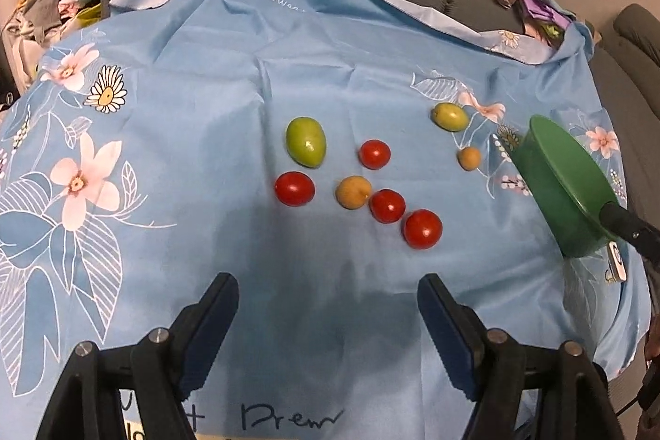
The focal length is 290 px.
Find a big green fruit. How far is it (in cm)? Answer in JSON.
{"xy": [306, 138], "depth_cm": 22.6}
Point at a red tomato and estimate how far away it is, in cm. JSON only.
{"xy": [295, 189], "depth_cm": 20.5}
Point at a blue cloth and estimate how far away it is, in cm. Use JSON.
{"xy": [139, 161], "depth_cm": 19.3}
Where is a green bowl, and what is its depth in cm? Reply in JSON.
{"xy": [566, 197], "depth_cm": 22.7}
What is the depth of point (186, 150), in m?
0.214
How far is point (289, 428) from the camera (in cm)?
12.1
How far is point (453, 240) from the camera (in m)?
0.240
